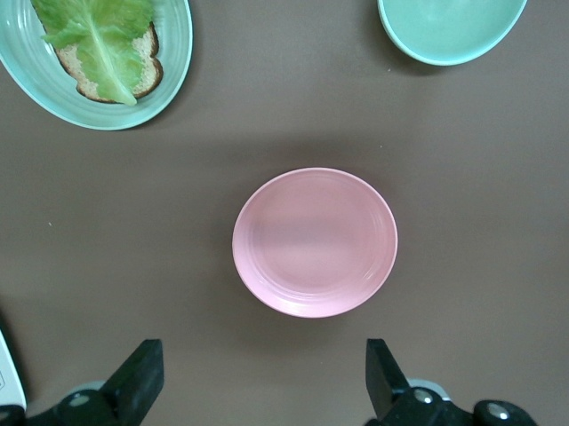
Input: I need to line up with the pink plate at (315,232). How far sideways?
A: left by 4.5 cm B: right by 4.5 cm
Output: B
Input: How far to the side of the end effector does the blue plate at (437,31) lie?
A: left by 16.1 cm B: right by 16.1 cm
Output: B
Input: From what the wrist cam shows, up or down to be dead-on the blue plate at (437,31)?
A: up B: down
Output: A
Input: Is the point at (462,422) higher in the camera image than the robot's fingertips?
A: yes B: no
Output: B
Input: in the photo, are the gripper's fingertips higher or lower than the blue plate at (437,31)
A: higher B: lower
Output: B
